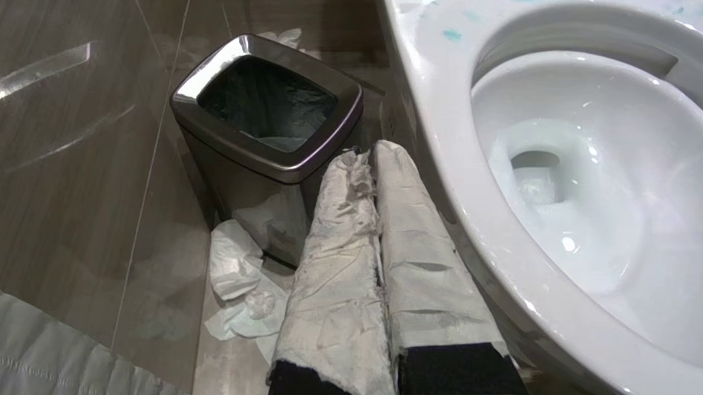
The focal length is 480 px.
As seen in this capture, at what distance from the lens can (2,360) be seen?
7.16 inches

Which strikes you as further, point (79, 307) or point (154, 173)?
point (154, 173)

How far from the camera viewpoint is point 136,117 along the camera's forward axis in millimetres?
541

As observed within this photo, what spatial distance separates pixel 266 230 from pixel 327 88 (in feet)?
0.780

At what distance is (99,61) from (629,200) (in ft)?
1.955

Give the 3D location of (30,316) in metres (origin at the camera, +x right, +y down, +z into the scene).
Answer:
(-0.138, 0.051, 0.198)

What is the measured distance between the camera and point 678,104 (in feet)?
1.802

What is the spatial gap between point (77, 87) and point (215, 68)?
0.252 meters

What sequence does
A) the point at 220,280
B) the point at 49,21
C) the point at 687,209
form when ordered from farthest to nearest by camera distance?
the point at 220,280 > the point at 687,209 > the point at 49,21

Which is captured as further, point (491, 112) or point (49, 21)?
point (491, 112)

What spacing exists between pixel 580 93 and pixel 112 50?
532 mm

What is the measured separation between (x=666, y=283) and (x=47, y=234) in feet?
1.891

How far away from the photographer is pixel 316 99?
66.6cm

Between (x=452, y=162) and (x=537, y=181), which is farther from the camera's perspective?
(x=537, y=181)

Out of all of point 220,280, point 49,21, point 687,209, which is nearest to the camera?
point 49,21

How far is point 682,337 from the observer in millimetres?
442

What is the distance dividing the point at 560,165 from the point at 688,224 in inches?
6.38

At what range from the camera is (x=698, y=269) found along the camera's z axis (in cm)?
48.9

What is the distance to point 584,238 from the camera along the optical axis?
1.846 feet

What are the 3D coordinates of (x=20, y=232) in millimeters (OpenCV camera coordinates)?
(-246, 26, 340)

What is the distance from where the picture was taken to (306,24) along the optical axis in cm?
102.7

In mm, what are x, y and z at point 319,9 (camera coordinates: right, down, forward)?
(-69, -395, 1000)

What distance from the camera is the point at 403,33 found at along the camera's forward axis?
0.500 meters
